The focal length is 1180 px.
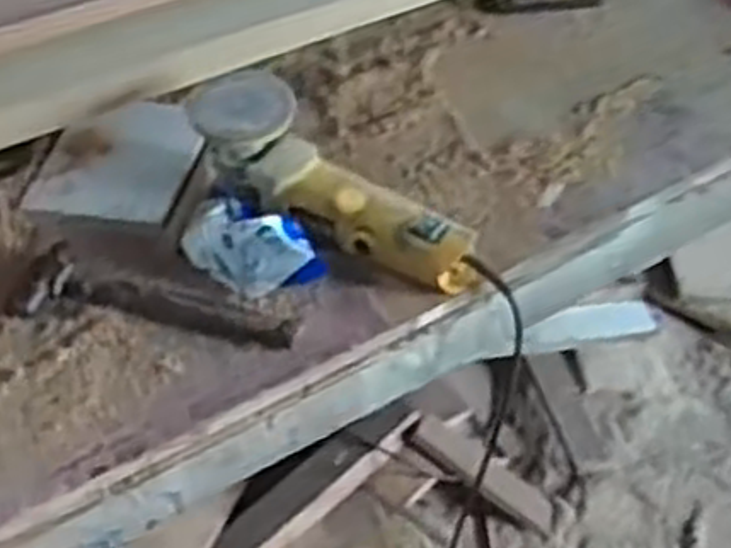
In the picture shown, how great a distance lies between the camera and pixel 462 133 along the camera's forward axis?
1.221 m

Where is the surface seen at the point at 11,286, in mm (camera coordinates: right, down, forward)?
(-311, 10, 1096)

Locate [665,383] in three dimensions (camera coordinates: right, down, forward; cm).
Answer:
(53.2, 19.4, 203.9)

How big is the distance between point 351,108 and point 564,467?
86.6 cm

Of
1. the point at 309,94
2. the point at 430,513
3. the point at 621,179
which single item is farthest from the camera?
the point at 430,513

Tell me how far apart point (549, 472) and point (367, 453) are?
0.316m

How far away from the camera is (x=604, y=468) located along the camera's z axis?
1.881 metres

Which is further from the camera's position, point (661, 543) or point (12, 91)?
point (661, 543)

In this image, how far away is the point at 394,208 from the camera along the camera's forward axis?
1053 mm

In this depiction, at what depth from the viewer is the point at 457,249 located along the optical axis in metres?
1.036

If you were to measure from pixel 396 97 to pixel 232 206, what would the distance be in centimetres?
25.9

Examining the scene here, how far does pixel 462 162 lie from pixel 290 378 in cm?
31.7

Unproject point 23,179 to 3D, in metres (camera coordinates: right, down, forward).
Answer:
(-0.323, -0.092, 1.172)

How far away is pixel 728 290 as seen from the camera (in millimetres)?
2106

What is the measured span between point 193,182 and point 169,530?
64.2 cm

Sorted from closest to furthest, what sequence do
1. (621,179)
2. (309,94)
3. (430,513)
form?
(621,179)
(309,94)
(430,513)

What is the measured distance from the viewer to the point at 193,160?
1182 millimetres

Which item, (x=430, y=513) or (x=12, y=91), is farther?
(x=430, y=513)

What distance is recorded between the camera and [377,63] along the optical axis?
1.318 m

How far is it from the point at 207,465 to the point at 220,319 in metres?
0.125

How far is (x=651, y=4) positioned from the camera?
1412 mm

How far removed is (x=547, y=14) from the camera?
4.523 ft
